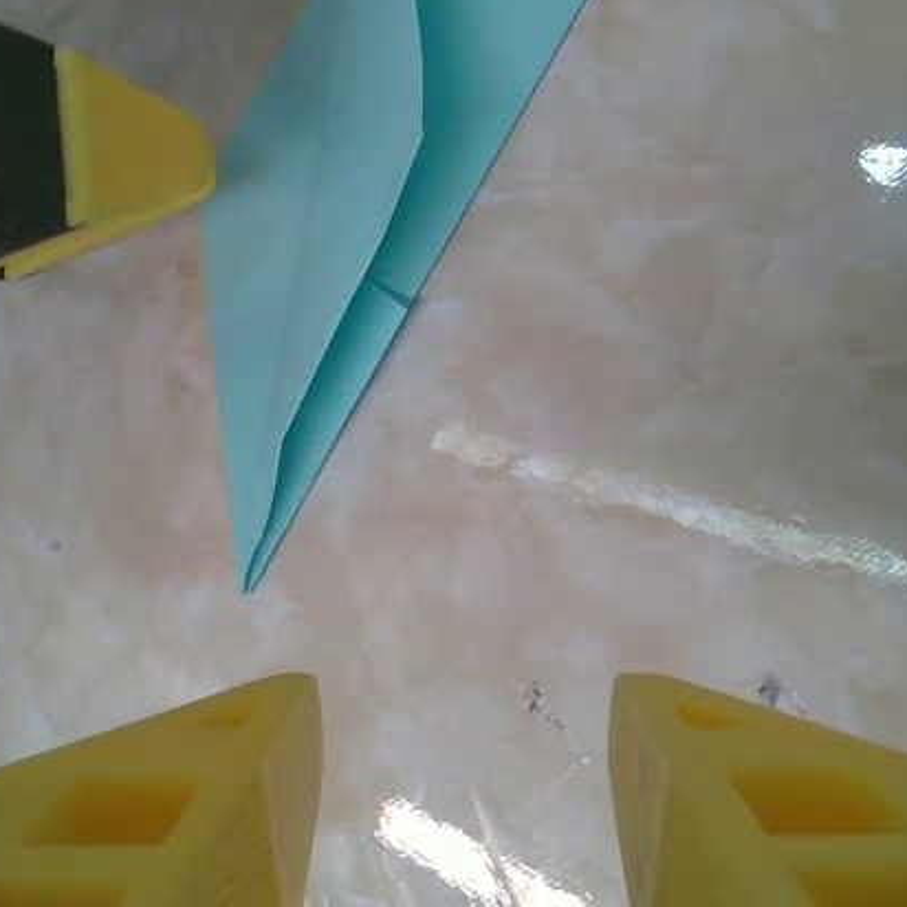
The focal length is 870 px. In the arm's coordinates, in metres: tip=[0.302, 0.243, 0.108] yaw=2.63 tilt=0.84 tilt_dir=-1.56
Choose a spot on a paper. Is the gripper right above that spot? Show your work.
Paper: at (430, 31)
Where the gripper would land: (698, 663)
Gap right in the image: about -0.061 m
Gap up in the image: about 0.169 m
Image right, in the arm's axes = (cos(yaw), sin(yaw)) = (cos(2.63), sin(2.63)) = (-0.872, 0.490)
Image up, in the arm's axes = (-sin(yaw), cos(yaw)) = (-0.490, -0.872)
Move = gap right * image right + gap up * image up = -0.061 * (-0.872, 0.490) + 0.169 * (-0.490, -0.872) = (-0.030, -0.177) m
Goal = tip + move = (0.302, 0.243) + (-0.030, -0.177) = (0.272, 0.066) m
Length of the move = sqrt((-0.030)^2 + (-0.177)^2) = 0.180 m
Lined up (within 0.02 m)? 0.180 >= 0.02, so no
